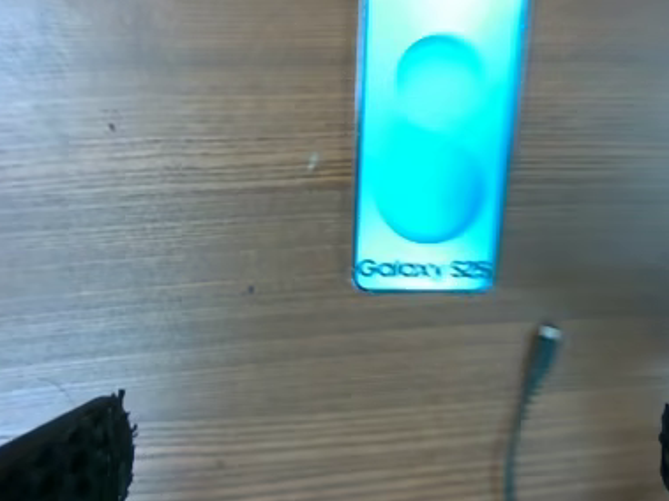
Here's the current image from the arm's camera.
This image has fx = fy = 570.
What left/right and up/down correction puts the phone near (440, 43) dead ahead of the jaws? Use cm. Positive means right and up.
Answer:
+1.4, +3.7
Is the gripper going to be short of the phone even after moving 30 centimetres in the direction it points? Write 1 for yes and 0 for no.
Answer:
0
